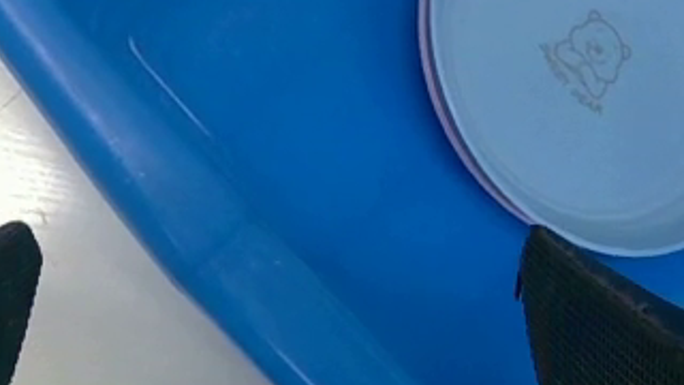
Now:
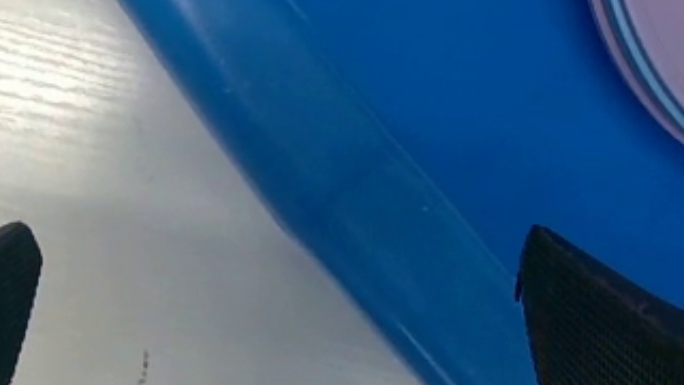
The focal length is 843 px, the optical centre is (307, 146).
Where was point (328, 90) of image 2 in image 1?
[184, 172]
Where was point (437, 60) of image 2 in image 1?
[298, 155]
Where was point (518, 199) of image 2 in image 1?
[373, 269]
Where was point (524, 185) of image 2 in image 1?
[378, 256]
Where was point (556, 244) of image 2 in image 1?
on the gripper
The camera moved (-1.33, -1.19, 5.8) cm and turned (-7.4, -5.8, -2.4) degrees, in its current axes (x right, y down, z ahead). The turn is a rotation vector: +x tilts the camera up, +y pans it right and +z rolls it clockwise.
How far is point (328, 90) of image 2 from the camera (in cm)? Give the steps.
Match in image 1: (184, 172)
Lens distortion: small
Corrected for the turn = (184, 172) rotated by (7.4, 5.8, 2.4) degrees = (271, 60)
Parallax in x = 271 - 328 = -57 px
Pixels from centre = 271 - 307 = -36 px
Depth = (focal length × move right - pixels from centre × move ahead) / parallax = (843 × (-1.33) - (-36) × 5.8) / (-57) = (-1121.19 - (-208.8)) / (-57) = -912.39 / (-57) = 16.0 cm
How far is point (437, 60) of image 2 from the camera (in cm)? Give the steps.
Match in image 1: (298, 155)
Lens distortion: small
Corrected for the turn = (298, 155) rotated by (7.4, 5.8, 2.4) degrees = (386, 47)
Parallax in x = 386 - 437 = -51 px
Pixels from centre = 386 - 307 = 79 px
Depth = (focal length × move right - pixels from centre × move ahead) / parallax = (843 × (-1.33) - 79 × 5.8) / (-51) = (-1121.19 - 458.2) / (-51) = -1579.39 / (-51) = 31.0 cm
